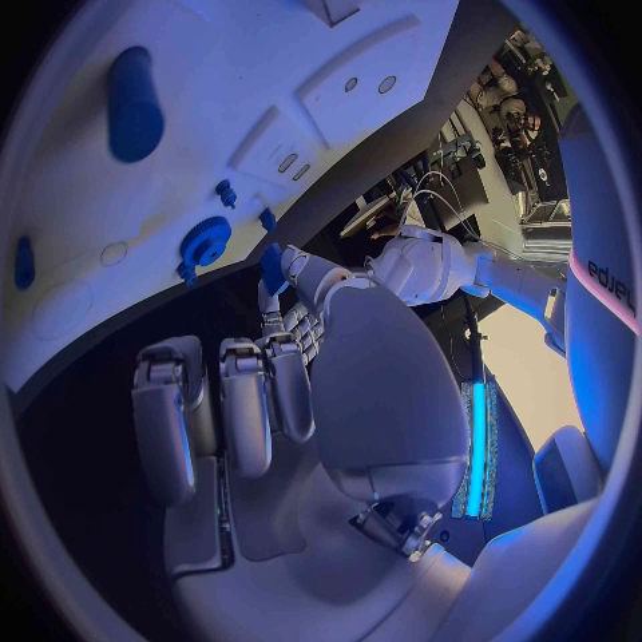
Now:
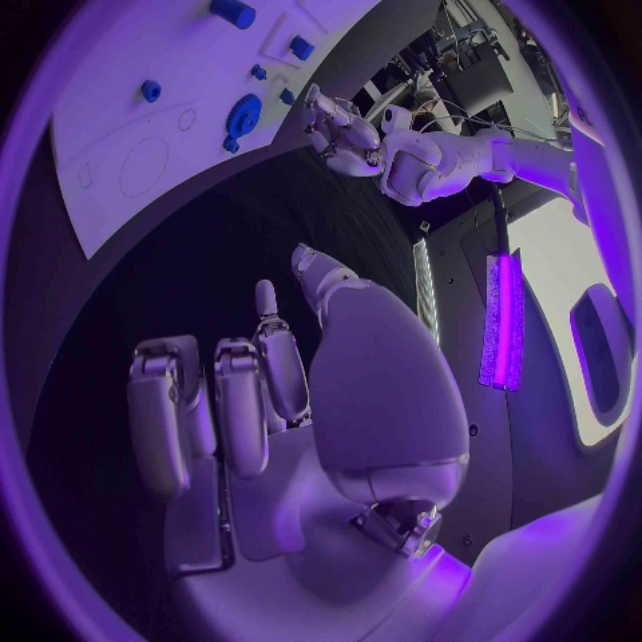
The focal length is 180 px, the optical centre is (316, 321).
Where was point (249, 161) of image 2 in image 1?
[218, 273]
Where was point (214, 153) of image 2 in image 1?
[166, 278]
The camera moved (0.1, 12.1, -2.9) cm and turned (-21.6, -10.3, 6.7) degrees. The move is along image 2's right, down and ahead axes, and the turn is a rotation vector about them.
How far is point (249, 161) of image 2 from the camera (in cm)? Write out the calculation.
In image 1: (218, 273)
Lens distortion: too large to triangulate
Depth by eye ~ 34.0 cm
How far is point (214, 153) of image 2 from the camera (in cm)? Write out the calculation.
In image 1: (166, 278)
Lens distortion: too large to triangulate
Depth by eye ~ 20.4 cm
